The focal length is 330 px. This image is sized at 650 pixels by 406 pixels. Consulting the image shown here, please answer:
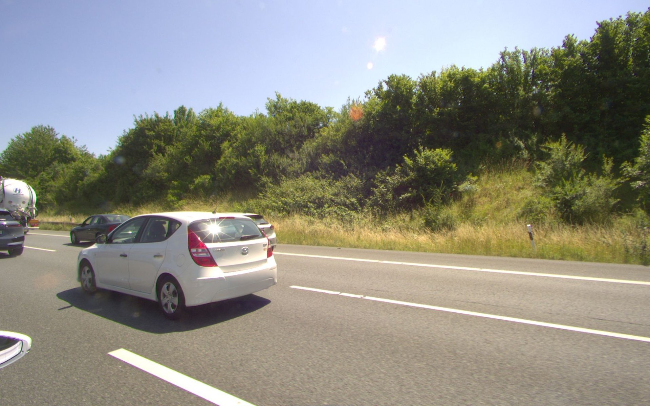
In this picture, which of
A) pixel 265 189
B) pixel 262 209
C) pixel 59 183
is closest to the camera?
pixel 262 209

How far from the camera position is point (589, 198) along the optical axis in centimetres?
1319

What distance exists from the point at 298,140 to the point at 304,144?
1.67m

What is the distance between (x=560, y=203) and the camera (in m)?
14.2

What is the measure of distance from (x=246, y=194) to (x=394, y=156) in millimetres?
12736

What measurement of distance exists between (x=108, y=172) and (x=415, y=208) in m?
39.3

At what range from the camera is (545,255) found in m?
10.4

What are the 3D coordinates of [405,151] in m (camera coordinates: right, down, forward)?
(5.65, -3.92, 23.38)

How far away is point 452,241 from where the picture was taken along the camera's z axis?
12.8 metres

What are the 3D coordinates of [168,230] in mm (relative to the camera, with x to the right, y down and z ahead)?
(-2476, 328, 5227)

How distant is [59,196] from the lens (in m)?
47.8

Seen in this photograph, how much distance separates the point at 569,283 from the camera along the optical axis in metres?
6.82

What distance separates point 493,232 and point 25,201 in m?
29.0

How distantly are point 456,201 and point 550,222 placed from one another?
545cm

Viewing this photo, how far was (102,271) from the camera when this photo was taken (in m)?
5.80

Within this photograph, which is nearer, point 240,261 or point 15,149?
point 240,261

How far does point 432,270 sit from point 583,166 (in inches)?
469

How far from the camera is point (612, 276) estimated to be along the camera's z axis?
748cm

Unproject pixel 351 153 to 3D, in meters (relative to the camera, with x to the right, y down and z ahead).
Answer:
(1.94, -3.98, 24.83)

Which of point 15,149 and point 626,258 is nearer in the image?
point 626,258

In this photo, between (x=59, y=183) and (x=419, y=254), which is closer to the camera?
(x=419, y=254)

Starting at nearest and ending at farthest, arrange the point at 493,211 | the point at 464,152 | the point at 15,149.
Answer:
the point at 493,211 → the point at 464,152 → the point at 15,149

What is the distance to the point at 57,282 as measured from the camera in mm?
7092
